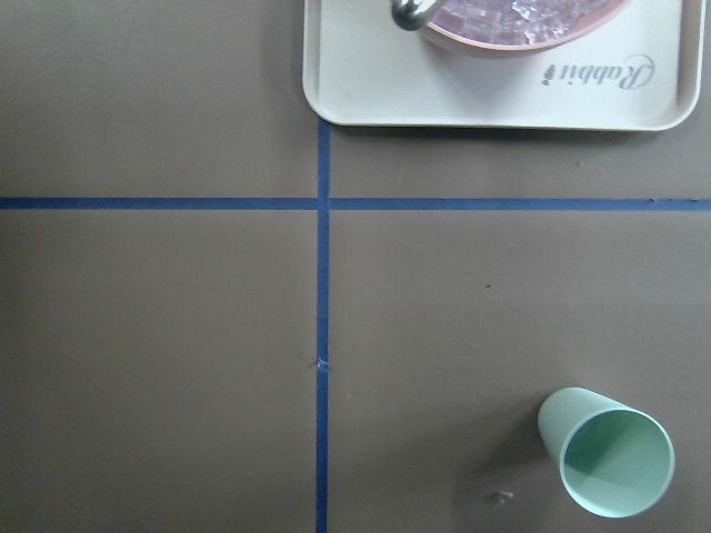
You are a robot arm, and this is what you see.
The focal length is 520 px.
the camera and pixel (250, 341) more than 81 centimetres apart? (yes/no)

No.

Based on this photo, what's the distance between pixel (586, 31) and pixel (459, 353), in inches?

9.8 inches.

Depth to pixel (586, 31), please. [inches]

12.8 inches.

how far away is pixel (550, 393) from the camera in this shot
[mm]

426 millimetres.

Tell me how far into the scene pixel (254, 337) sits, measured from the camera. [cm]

42.9 centimetres.

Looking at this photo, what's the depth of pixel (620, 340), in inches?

16.6 inches.

